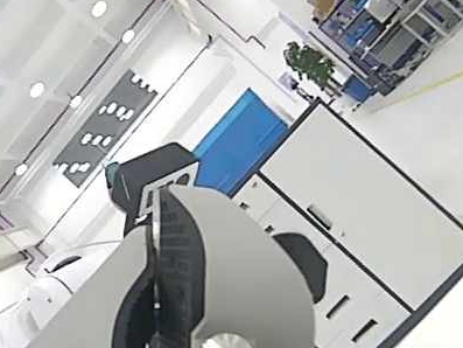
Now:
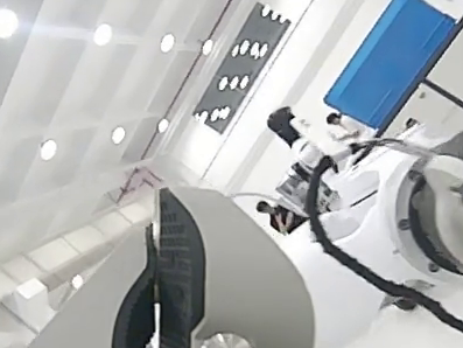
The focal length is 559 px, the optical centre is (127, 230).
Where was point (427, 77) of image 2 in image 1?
[260, 170]
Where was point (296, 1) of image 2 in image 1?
[164, 76]
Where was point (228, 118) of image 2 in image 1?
[86, 173]
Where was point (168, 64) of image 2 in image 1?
[34, 111]
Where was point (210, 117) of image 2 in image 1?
[69, 169]
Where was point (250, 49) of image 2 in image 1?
[116, 111]
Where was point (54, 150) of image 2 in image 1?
out of view
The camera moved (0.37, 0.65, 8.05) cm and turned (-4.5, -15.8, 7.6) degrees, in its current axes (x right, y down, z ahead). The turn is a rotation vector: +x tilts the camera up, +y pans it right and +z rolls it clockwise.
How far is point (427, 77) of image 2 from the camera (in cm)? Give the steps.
Match in image 1: (260, 170)
Lens distortion: small
Corrected for the turn = (260, 170) rotated by (4.5, 15.8, -7.6) degrees = (428, 85)
Parallax in y = 85 - 77 = 8 px, too small to triangulate
Depth ≈ 206.2 cm
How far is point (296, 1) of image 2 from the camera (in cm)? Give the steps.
Match in image 1: (164, 76)
Lens distortion: small
Corrected for the turn = (164, 76) rotated by (4.5, 15.8, -7.6) degrees = (302, 3)
Parallax in x = 302 - 296 = 6 px, too small to triangulate
Depth ≈ 674.9 cm
